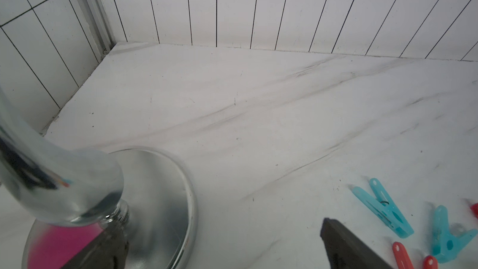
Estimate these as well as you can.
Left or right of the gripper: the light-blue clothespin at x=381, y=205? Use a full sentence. With the gripper as reference, the light-blue clothespin at x=381, y=205 sits to the right.
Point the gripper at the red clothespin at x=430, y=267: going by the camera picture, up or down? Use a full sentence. In the wrist camera image, pointing straight at the red clothespin at x=430, y=267 requires the gripper to move down.
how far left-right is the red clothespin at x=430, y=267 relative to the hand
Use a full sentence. Centering the tool tip on the red clothespin at x=430, y=267 calls for a sideways translation of 189 millimeters right.
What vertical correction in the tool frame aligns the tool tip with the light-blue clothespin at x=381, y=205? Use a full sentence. For the arm to point straight at the light-blue clothespin at x=381, y=205, its up/down shift in the gripper's frame is 84 millimeters down.
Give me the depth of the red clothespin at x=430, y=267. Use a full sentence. The estimated depth of the red clothespin at x=430, y=267 from the camera is 178 millimeters.
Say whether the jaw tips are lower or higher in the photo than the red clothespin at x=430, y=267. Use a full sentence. The jaw tips are higher in the photo.
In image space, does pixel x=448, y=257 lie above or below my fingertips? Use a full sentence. Pixel x=448, y=257 appears below the fingertips in the 2D image.
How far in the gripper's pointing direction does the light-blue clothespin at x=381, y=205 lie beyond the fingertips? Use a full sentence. The light-blue clothespin at x=381, y=205 lies ahead of the gripper tips, along the gripper axis, by 82 millimeters.
